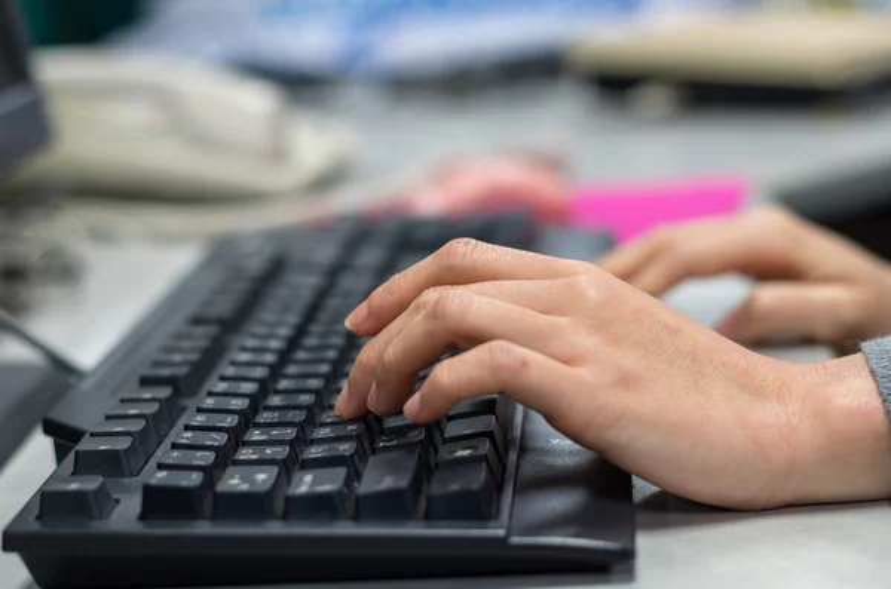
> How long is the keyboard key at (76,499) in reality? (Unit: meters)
0.017 m
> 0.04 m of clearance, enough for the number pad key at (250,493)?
Yes
